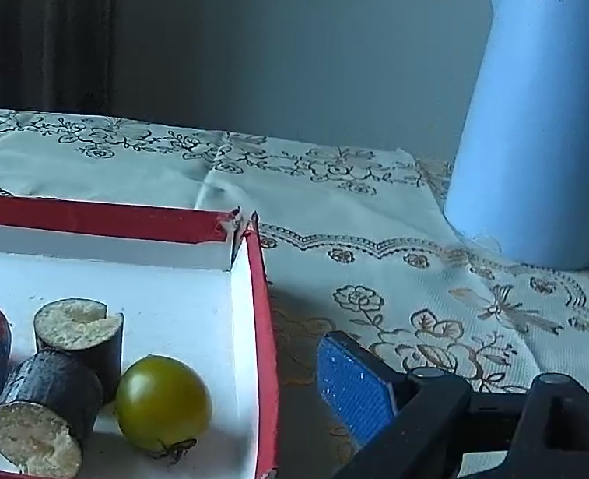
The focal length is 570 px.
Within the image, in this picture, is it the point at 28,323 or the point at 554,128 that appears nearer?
the point at 28,323

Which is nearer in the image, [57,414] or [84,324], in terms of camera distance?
[57,414]

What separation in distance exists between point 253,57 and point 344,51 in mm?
193

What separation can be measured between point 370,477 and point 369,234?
353 millimetres

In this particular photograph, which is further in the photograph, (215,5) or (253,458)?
(215,5)

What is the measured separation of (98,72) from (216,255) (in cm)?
110.4

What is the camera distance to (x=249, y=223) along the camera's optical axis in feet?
1.02

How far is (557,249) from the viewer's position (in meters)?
0.41

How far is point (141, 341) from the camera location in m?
0.26

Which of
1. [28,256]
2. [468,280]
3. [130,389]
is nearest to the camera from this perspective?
[130,389]

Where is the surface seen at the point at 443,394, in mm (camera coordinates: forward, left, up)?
(93, -25, -25)

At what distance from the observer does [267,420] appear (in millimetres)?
187

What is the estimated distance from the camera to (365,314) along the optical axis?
1.059 feet

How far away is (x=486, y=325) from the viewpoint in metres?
0.33

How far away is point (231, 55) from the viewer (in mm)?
1151

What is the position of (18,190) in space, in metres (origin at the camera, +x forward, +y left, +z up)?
(0.397, 0.203, 0.035)

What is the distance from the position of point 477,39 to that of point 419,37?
10.8cm

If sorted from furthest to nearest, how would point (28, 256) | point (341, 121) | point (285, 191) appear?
1. point (341, 121)
2. point (285, 191)
3. point (28, 256)

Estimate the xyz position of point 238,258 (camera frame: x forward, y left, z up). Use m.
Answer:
(0.319, 0.031, -0.011)

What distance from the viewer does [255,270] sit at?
273 mm

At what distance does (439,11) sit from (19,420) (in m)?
0.99

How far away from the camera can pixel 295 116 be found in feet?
3.75

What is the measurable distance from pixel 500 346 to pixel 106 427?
20.9 centimetres
